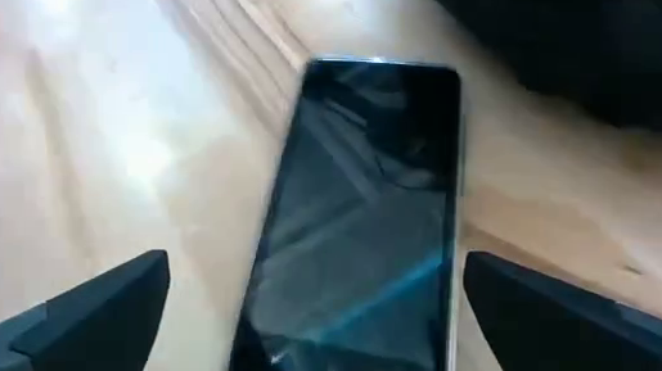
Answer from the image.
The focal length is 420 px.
Tell me the along-axis distance from the gripper's tips to the phone at (356,239). Round it. Spell it out.

five centimetres

Is the phone at (356,239) to your left, gripper-wise? Yes or no?

no

